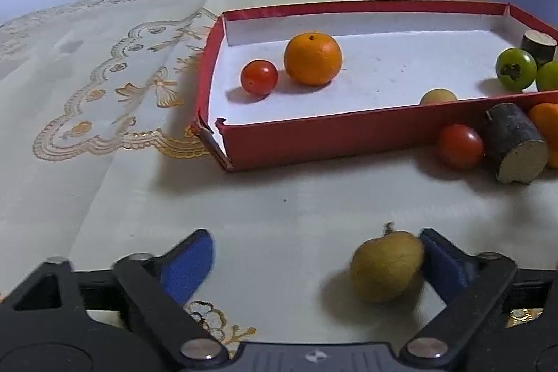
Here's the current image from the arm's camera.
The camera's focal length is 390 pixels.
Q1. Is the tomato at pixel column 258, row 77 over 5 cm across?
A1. no

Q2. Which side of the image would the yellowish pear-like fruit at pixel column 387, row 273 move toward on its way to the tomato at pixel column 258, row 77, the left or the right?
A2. left

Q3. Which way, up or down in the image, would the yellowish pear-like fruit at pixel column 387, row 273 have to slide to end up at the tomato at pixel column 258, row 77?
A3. up

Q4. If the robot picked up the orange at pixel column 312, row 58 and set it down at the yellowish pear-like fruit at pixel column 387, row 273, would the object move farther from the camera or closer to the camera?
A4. closer

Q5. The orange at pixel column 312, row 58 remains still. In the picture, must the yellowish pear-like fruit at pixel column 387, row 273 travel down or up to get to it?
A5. up

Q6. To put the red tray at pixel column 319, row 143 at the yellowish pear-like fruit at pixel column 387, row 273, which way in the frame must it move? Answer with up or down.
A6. down

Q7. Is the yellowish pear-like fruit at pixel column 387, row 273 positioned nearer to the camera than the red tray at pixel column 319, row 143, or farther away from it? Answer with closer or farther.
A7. closer

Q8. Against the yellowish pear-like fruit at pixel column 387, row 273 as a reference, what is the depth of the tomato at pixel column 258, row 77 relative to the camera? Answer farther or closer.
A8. farther

